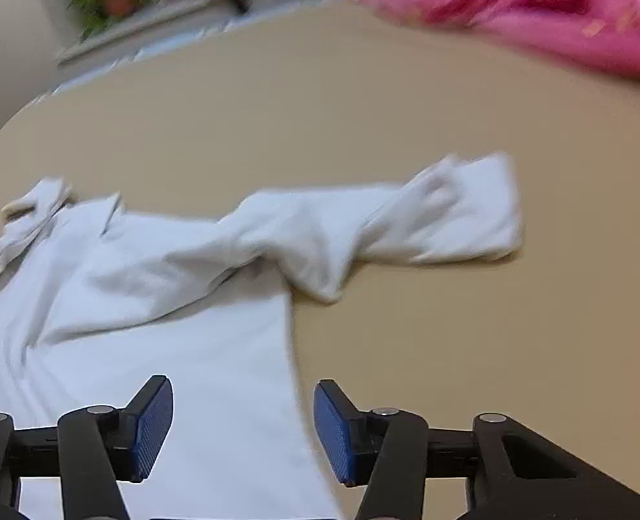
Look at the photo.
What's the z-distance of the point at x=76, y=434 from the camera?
~0.079 m
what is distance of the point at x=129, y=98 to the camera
~1.092 m
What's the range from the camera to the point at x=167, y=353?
~0.414 m
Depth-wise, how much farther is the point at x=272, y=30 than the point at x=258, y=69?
~0.274 m
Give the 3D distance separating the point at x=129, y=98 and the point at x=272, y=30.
~0.468 m
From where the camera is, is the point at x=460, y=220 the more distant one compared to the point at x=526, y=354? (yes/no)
Yes
